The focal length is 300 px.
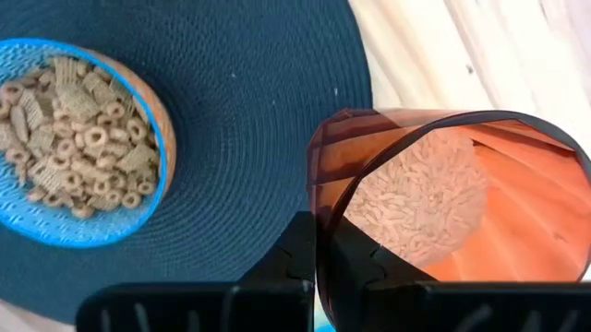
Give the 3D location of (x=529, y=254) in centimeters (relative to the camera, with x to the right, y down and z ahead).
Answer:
(10.7, 4.0, 13.4)

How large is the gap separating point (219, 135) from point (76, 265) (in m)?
0.167

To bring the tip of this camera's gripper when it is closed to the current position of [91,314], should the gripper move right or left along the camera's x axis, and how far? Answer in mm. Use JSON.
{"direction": "left", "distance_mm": 34}

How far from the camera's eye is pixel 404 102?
22.0 centimetres

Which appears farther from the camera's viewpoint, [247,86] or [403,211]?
[247,86]

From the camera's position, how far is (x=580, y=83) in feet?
0.723

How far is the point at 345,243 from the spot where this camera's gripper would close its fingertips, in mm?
32

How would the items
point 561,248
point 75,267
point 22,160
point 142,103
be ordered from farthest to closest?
point 75,267, point 22,160, point 142,103, point 561,248

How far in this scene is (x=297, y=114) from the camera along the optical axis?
21.7 cm

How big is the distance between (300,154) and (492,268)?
0.137 m

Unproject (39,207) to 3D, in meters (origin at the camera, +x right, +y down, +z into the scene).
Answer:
(-0.163, 0.025, 0.189)

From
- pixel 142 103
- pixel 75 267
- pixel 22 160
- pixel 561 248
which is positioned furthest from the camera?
pixel 75 267

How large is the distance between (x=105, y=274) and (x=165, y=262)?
53 millimetres

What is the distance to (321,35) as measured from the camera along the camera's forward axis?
20.2 centimetres

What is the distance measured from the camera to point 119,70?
158mm

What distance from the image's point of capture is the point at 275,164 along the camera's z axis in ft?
0.747

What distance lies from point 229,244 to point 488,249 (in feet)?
0.594

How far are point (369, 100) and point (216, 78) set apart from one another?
11.0cm

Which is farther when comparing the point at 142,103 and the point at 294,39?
the point at 294,39

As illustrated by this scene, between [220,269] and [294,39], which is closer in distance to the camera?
[294,39]

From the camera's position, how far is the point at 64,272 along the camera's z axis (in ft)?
0.813

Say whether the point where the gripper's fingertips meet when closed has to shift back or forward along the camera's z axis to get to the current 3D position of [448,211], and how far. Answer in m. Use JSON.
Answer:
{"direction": "forward", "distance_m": 0.037}

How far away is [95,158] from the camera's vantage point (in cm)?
17.5

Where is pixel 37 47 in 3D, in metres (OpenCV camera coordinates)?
(-0.134, -0.063, 0.155)

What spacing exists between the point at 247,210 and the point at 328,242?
15.6 centimetres

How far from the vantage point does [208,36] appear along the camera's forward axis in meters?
0.201

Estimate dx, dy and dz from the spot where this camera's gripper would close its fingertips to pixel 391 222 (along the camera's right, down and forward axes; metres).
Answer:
(0.035, 0.008, 0.031)
